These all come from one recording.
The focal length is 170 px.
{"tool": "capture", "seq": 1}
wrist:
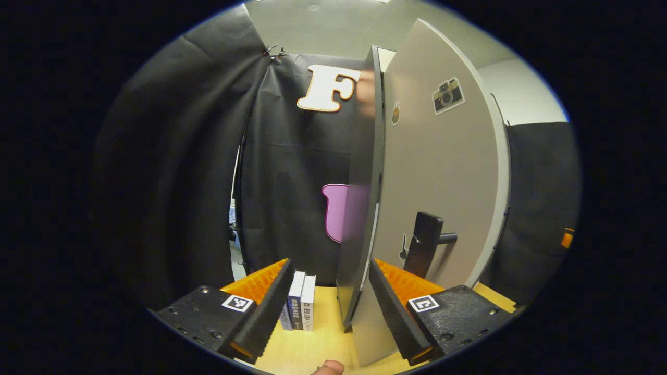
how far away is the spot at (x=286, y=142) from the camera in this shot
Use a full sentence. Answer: The range from the camera to the spot at (x=286, y=142) is 597 mm.
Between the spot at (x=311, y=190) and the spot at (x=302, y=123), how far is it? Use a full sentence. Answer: A string stretched from the spot at (x=302, y=123) to the spot at (x=311, y=190) would measure 305 mm.
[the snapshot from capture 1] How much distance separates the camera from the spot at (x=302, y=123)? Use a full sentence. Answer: The depth of the spot at (x=302, y=123) is 592 mm.
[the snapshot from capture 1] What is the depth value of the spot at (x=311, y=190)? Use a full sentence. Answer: Measured from the camera, the spot at (x=311, y=190) is 640 mm away.
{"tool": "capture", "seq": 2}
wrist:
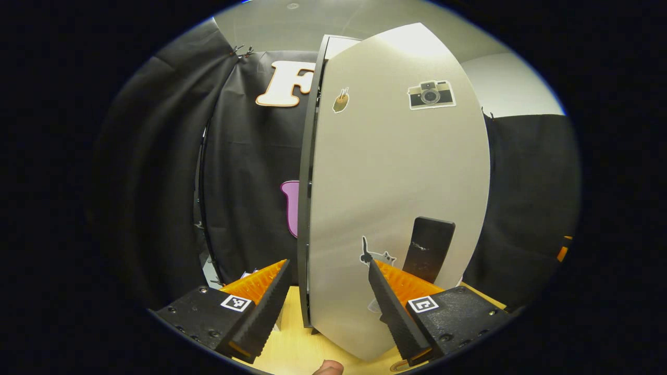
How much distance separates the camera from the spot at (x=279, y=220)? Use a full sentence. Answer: In camera coordinates, the spot at (x=279, y=220) has a depth of 618 mm.
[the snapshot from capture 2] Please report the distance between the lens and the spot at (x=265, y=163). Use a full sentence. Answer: Looking through the camera, the spot at (x=265, y=163) is about 581 mm away.
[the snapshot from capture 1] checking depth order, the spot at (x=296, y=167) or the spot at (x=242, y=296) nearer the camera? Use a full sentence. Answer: When the spot at (x=296, y=167) and the spot at (x=242, y=296) are compared by distance to the camera, the closer is the spot at (x=242, y=296).
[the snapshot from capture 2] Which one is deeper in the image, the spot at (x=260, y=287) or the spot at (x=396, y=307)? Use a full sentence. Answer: Comparing the spot at (x=260, y=287) and the spot at (x=396, y=307), the more distant object is the spot at (x=260, y=287).
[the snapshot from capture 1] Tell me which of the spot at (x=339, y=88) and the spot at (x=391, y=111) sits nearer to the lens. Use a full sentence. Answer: Of the spot at (x=339, y=88) and the spot at (x=391, y=111), the one in front from the camera's view is the spot at (x=391, y=111).
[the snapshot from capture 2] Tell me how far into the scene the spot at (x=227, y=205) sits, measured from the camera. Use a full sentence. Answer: The spot at (x=227, y=205) lies at roughly 543 mm from the camera.
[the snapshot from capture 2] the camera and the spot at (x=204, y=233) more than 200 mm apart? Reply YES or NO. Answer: YES
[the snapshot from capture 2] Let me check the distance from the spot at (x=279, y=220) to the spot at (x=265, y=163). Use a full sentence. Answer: Going straight from the spot at (x=279, y=220) to the spot at (x=265, y=163) covers 253 mm.
